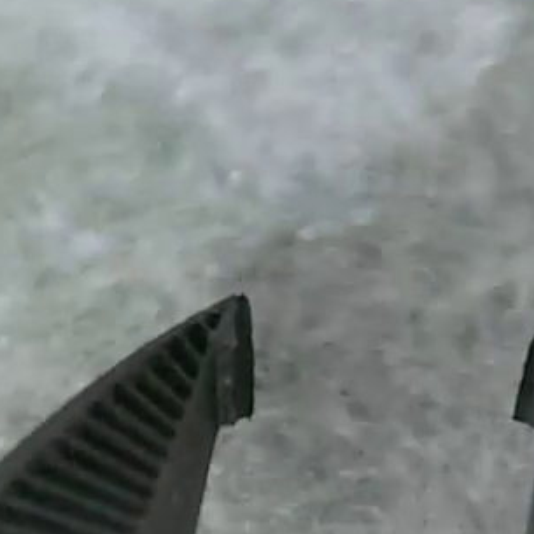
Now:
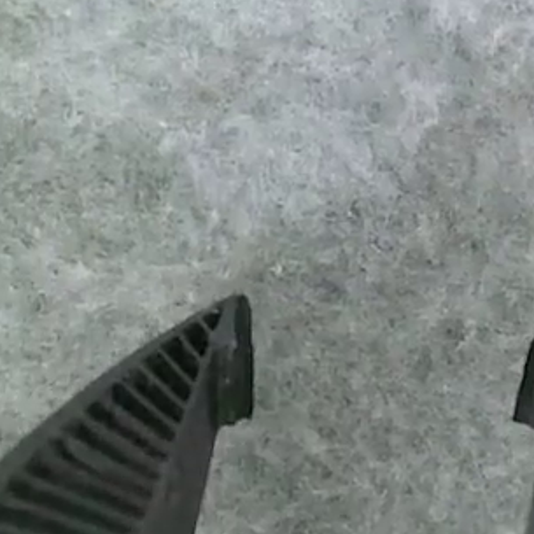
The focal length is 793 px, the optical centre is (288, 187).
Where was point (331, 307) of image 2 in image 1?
[364, 273]
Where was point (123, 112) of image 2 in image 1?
[131, 56]
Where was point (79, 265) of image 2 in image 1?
[89, 233]
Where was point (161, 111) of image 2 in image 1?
[175, 53]
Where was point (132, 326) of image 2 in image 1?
[146, 300]
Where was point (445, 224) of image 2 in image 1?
[502, 178]
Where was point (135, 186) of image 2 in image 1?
[147, 141]
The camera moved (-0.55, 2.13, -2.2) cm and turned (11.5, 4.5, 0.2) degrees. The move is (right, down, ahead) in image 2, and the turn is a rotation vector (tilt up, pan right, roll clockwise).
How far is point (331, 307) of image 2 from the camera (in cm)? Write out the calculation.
Same point in image 1: (364, 273)
Lens distortion: small
Corrected for the turn = (364, 273) rotated by (-11.5, -4.5, -0.2) degrees = (304, 439)
Disparity in y = 439 - 307 = 132 px
Pixels from centre = 439 - 187 = 252 px
Depth = (focal length × move down - pixels from centre × move ahead) / disparity = (793 × 2.13 - 252 × (-2.2)) / 132 = (1689.09 - (-554.4)) / 132 = 2243.49 / 132 = 17.0 cm
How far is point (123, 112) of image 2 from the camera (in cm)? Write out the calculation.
Same point in image 1: (131, 56)
Lens distortion: small
Corrected for the turn = (131, 56) rotated by (-11.5, -4.5, -0.2) degrees = (67, 216)
Disparity in y = 216 - 112 = 104 px
Pixels from centre = 216 - 187 = 29 px
Depth = (focal length × move down - pixels from centre × move ahead) / disparity = (793 × 2.13 - 29 × (-2.2)) / 104 = (1689.09 - (-63.8)) / 104 = 1752.89 / 104 = 16.9 cm
